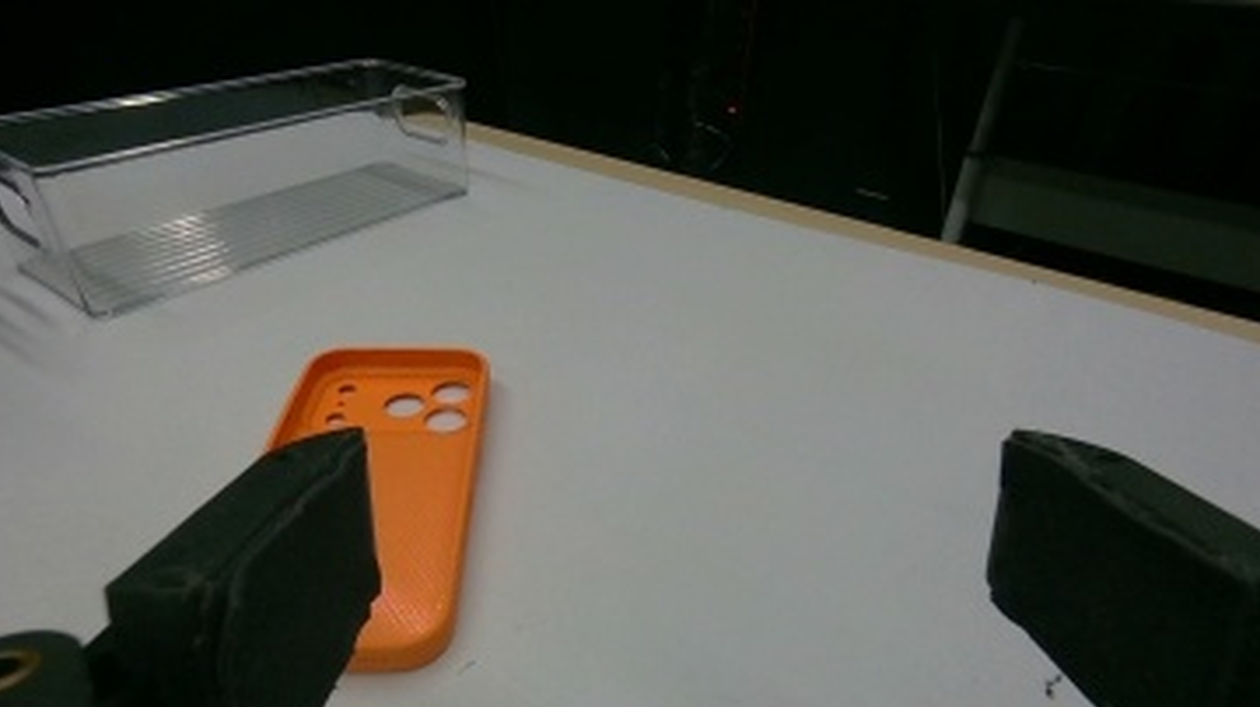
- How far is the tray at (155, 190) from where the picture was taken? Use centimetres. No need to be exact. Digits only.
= 37
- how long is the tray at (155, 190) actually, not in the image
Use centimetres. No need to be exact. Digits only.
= 26
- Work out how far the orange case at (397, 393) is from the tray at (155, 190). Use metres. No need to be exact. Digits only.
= 0.17
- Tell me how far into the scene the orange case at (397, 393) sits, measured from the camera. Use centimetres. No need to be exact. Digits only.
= 32
